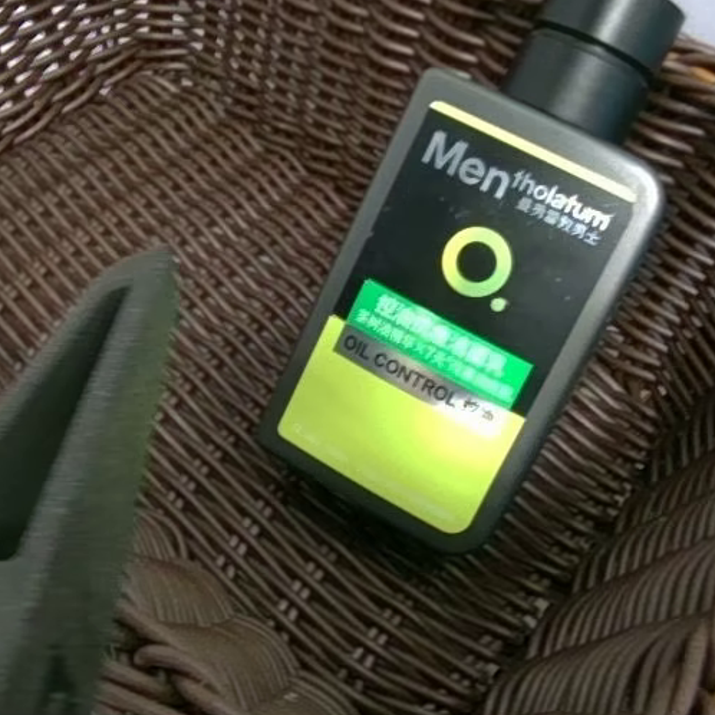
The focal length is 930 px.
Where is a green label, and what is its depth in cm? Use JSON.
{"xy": [437, 342], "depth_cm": 21.5}
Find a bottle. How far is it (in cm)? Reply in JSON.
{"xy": [507, 220], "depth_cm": 20.9}
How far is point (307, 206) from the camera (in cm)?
31.8
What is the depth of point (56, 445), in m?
0.09
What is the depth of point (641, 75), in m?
0.21
